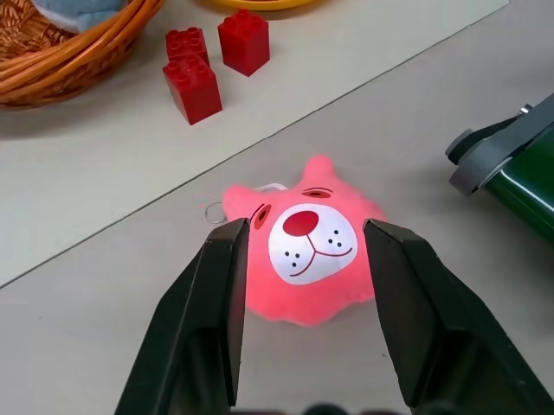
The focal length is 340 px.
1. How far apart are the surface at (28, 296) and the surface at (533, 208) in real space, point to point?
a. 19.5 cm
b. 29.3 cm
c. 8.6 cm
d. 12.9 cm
b. 29.3 cm
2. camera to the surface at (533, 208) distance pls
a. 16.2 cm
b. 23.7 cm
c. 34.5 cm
a. 16.2 cm
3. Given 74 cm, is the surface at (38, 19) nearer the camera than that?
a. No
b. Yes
b. Yes
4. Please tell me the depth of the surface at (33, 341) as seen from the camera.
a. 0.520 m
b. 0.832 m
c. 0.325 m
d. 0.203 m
d. 0.203 m
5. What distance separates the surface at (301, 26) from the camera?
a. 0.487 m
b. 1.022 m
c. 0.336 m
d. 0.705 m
c. 0.336 m
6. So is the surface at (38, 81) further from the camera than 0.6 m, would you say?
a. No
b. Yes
a. No
